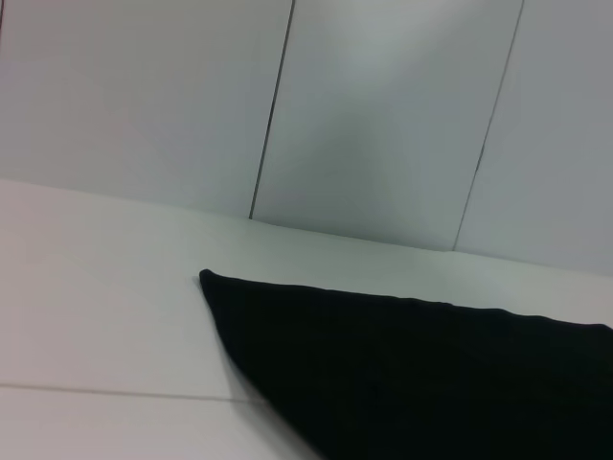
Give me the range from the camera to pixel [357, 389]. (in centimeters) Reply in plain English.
The distance from the camera to pixel [357, 389] is 43.0 centimetres.

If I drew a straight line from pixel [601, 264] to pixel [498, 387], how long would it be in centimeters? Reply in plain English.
Pixel [601, 264] and pixel [498, 387] sit about 76.8 centimetres from each other.

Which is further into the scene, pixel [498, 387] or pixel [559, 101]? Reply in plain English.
Of pixel [498, 387] and pixel [559, 101], the more distant from the viewpoint is pixel [559, 101].

